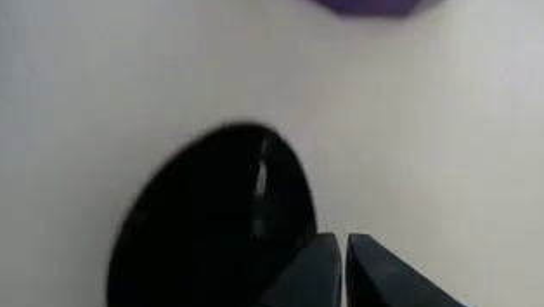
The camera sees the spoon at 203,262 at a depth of 0.119 meters.
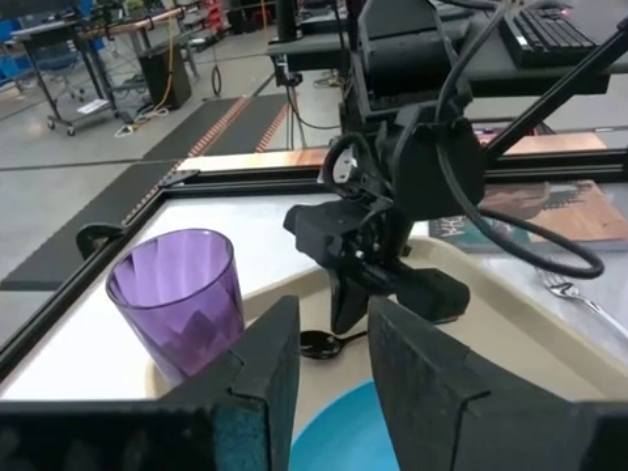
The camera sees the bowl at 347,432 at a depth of 0.324 meters.
